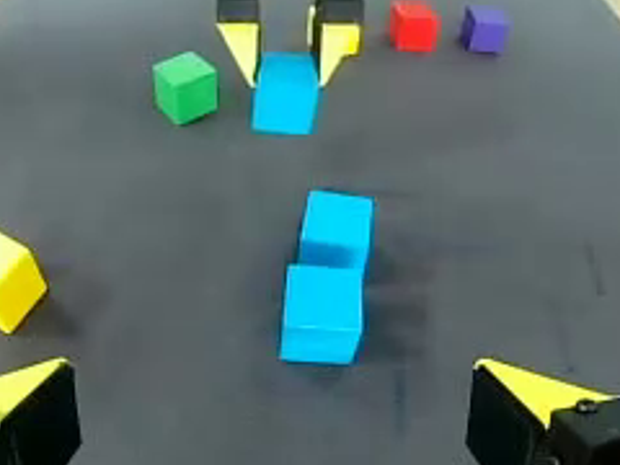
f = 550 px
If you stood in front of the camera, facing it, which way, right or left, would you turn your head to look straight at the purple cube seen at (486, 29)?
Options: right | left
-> left
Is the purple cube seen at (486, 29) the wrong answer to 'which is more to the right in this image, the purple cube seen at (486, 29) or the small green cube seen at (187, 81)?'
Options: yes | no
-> no
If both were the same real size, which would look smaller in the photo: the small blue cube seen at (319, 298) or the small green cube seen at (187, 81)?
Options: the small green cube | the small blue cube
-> the small green cube
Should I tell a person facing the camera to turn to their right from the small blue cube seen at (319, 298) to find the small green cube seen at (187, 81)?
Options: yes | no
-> yes
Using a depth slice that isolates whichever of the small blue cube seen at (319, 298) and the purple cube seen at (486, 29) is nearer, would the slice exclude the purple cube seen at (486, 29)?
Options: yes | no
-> yes
